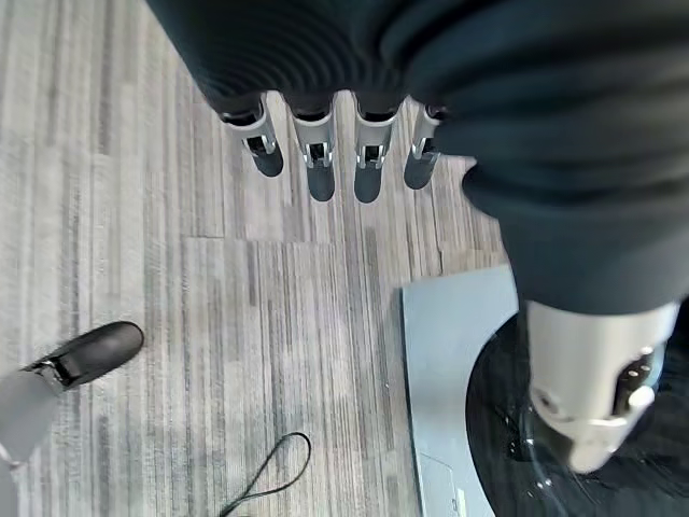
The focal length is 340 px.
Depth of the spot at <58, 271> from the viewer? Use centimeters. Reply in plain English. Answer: The spot at <58, 271> is at a depth of 50.6 cm.
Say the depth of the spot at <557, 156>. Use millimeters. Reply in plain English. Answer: In this image, the depth of the spot at <557, 156> is roughly 53 mm.
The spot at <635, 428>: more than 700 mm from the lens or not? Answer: Nope
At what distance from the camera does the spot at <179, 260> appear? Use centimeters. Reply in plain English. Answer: The spot at <179, 260> sits 58.1 cm from the camera.
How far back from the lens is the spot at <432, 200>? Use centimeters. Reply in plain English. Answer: Looking through the camera, the spot at <432, 200> is about 93.2 cm away.
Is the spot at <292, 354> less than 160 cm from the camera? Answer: Yep
